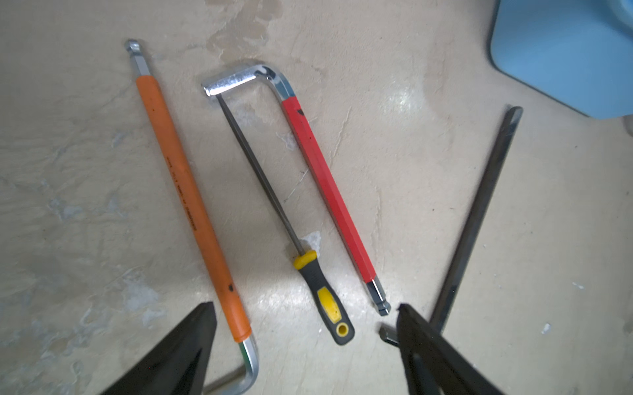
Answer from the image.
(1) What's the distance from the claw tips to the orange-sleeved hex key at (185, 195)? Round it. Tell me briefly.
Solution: Estimated at 9 centimetres.
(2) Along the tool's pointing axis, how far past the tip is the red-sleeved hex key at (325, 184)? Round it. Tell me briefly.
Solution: About 7 centimetres.
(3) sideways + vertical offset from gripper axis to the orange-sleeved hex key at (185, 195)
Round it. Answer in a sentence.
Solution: Go 7 centimetres left and 3 centimetres up.
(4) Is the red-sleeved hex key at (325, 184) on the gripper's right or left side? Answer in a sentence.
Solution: It's right for the red-sleeved hex key at (325, 184).
